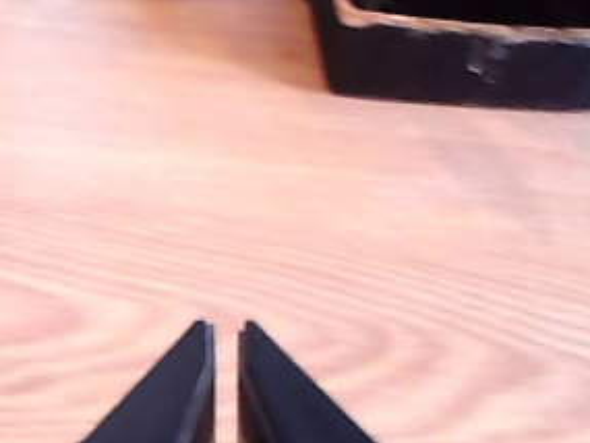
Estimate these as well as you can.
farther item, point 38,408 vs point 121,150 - Point 121,150
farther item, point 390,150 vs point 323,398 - Point 390,150
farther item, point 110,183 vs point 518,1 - Point 518,1
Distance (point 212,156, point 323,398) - 22.4 cm
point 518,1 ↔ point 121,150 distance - 18.9 cm
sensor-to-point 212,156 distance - 32.5 cm
